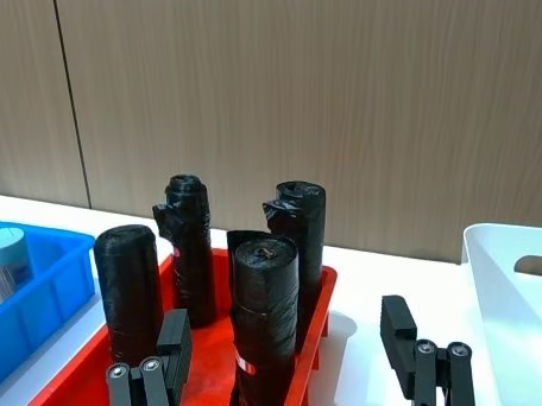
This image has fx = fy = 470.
Query: nearer the camera? the point at (170, 51) or the point at (70, 189)
Result: The point at (170, 51), by the look of it.
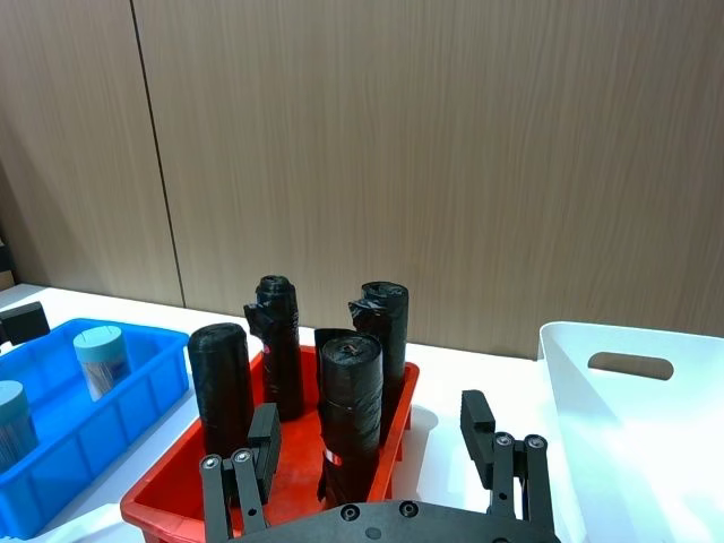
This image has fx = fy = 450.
Query: nearer the camera? the point at (189, 432) or the white box @ (634, 442)
Result: The point at (189, 432), by the look of it.
